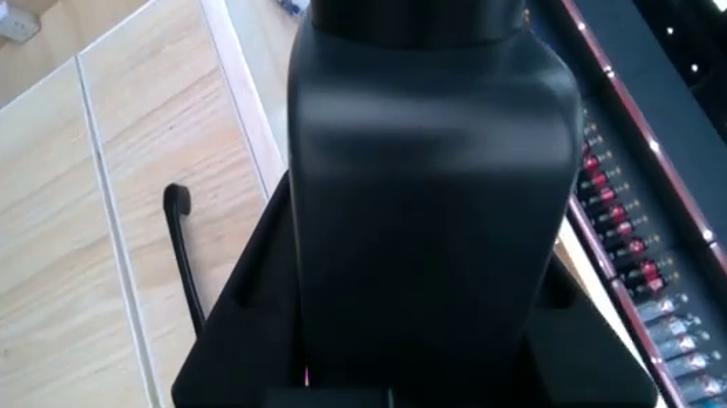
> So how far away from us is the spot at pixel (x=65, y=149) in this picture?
Its depth is about 379 millimetres.
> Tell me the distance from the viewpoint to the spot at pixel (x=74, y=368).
I'd estimate 346 millimetres.
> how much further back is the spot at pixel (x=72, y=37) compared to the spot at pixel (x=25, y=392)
By about 778 millimetres.
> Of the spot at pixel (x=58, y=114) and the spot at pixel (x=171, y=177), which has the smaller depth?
I'd say the spot at pixel (x=171, y=177).
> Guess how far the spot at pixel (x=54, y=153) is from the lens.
Looks like 385 millimetres.
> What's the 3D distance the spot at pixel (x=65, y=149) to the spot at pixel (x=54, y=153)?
About 15 millimetres apart.
